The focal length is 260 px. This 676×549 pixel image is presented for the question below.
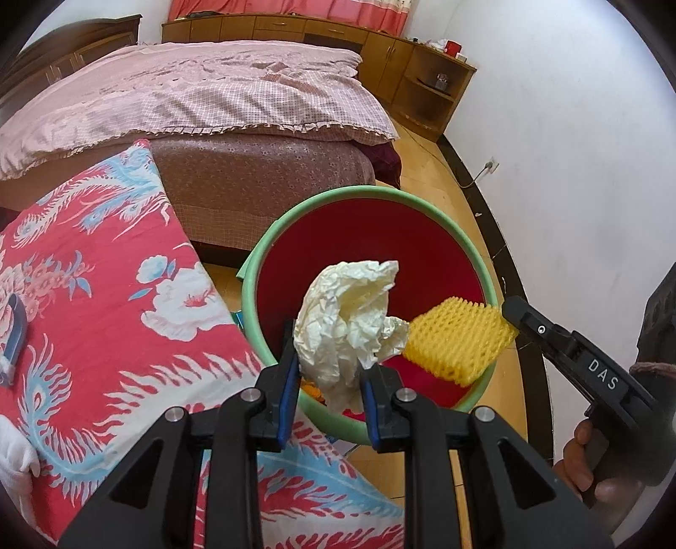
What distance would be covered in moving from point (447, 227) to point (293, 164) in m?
0.35

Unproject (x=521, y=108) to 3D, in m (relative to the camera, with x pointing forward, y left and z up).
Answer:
(0.918, -1.031, 0.945)

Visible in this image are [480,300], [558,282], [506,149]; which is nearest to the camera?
[480,300]

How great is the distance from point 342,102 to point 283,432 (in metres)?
0.58

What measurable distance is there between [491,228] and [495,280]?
30.6 cm

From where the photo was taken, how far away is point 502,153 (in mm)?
1120

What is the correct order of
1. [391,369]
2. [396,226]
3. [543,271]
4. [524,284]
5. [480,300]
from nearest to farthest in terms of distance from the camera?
[391,369] < [480,300] < [396,226] < [543,271] < [524,284]

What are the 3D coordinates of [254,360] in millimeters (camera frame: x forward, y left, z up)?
(135, 45, -45)

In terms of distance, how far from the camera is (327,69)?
0.74 m

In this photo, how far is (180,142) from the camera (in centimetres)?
42.7

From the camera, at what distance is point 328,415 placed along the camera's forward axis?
142mm

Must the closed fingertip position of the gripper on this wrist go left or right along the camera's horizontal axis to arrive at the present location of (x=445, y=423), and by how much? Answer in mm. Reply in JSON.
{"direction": "right", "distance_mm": 34}

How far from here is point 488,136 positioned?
1238 millimetres

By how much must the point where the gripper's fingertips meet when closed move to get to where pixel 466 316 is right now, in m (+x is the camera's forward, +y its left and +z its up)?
(0.040, -0.096, 0.008)

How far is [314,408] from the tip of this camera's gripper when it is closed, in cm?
4.7

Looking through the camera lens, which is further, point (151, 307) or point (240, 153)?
point (240, 153)

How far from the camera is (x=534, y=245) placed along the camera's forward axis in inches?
35.48

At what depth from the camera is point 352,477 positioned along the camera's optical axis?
0.354 ft

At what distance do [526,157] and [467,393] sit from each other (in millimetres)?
1349

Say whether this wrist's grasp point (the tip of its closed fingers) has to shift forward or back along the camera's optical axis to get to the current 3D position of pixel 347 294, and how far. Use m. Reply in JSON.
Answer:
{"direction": "back", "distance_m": 0.029}

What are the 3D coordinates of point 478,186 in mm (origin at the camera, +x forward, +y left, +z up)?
(1352, -880, 572)

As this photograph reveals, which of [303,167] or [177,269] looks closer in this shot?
[177,269]

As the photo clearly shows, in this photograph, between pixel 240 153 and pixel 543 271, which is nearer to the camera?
pixel 240 153

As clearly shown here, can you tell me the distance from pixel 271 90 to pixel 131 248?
48.9cm

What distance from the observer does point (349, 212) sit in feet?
0.91

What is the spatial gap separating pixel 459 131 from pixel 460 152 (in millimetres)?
200

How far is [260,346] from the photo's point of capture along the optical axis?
0.16 metres
